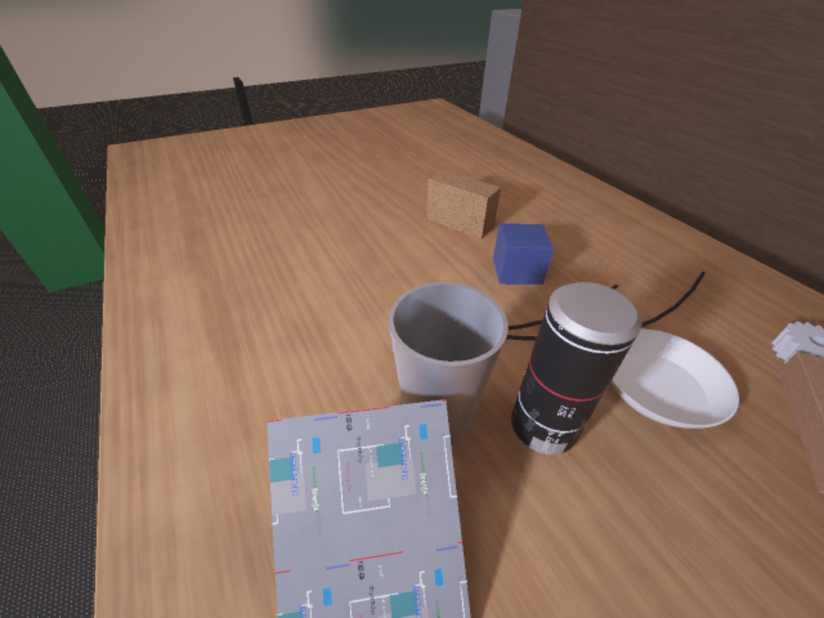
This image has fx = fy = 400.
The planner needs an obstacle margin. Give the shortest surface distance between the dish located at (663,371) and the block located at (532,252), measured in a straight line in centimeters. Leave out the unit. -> 10.7
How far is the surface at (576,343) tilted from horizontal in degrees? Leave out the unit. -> 89
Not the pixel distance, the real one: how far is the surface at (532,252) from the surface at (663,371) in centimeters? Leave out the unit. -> 16.9
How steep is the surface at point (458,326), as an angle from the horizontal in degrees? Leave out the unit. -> 84
